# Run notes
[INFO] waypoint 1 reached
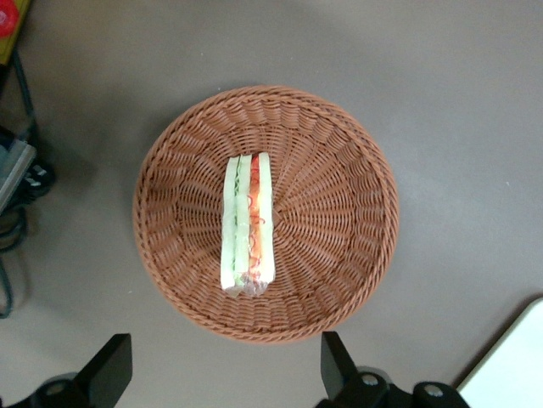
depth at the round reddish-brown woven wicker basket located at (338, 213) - 398 mm
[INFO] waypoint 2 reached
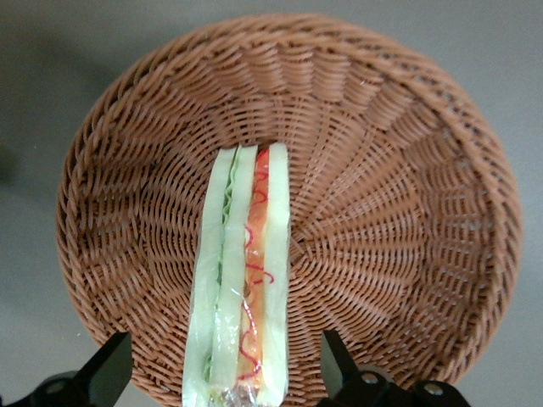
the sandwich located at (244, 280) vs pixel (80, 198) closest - The sandwich located at (244, 280)
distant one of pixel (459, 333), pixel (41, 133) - Pixel (41, 133)
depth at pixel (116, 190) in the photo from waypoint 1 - 415 mm
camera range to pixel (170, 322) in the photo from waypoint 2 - 272 mm
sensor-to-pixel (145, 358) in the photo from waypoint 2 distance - 255 mm
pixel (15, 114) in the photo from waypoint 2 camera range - 253 mm
